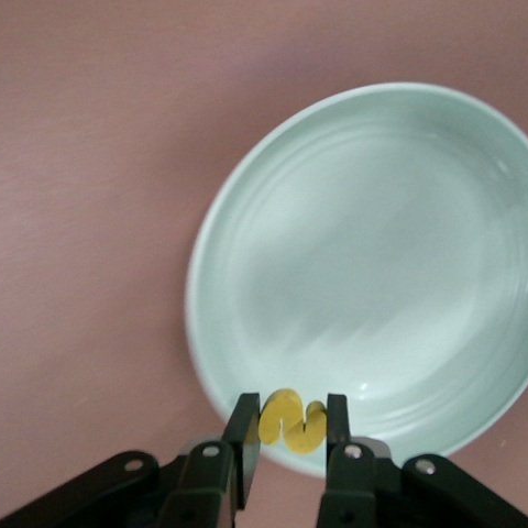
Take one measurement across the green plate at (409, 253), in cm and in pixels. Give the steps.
Actual size ~ 16.5 cm
Opposite edges: (348, 399), (426, 85)
Size in the image = sqrt((426 - 348)**2 + (399 - 85)**2) = 324 px
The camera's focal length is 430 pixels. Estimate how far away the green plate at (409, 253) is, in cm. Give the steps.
Distance from the camera = focal length * actual size / size in the image = 430 * 16.5 / 324 = 21.9 cm
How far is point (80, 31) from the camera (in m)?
0.17
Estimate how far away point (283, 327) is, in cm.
21.7
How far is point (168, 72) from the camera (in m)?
0.18
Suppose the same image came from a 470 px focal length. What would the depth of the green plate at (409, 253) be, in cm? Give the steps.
Distance from the camera = focal length * actual size / size in the image = 470 * 16.5 / 324 = 23.9 cm
